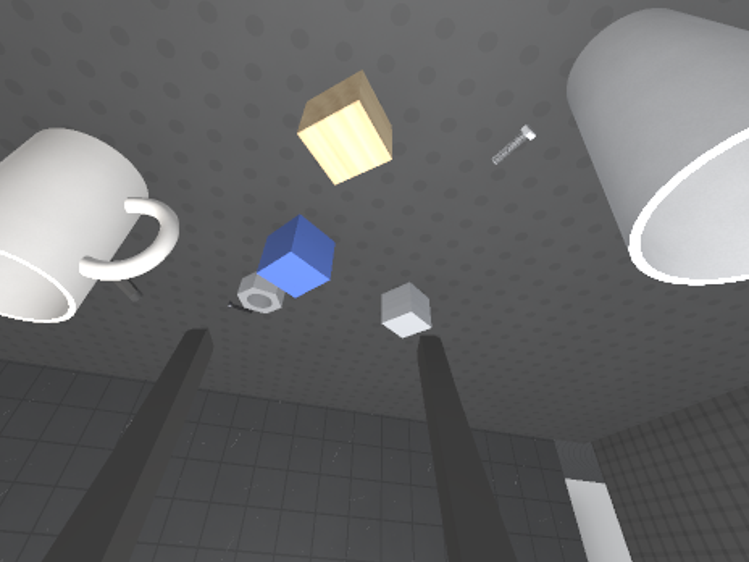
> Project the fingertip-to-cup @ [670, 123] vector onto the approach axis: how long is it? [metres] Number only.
0.035
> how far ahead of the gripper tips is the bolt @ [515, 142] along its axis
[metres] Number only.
0.117
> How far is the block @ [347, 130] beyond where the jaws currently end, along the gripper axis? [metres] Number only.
0.091
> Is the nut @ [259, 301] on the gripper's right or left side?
left
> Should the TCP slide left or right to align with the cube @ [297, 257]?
left
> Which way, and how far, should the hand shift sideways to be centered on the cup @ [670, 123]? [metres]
0.102 to the right
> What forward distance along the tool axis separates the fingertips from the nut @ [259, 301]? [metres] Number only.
0.151
